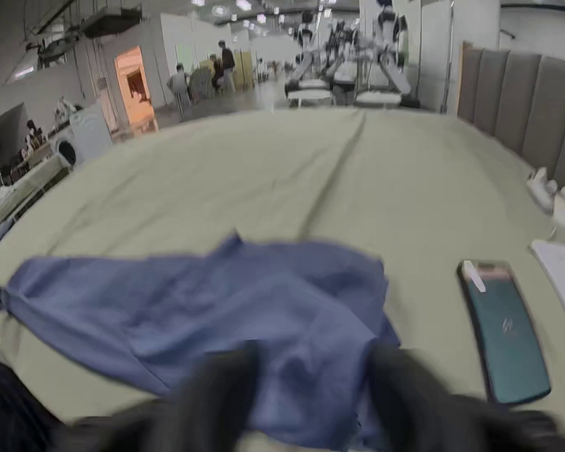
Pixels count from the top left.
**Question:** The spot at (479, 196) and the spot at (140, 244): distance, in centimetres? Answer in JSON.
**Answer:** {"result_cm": 56.9}

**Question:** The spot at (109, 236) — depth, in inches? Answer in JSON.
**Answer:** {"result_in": 14.0}

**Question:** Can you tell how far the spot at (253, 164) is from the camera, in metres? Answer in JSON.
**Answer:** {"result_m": 0.488}

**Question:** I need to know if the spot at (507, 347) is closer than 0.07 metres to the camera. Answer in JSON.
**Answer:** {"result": false}

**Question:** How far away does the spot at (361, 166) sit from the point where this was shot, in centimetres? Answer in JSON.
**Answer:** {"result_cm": 42.9}

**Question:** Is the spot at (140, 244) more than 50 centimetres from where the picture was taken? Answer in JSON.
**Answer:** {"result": false}

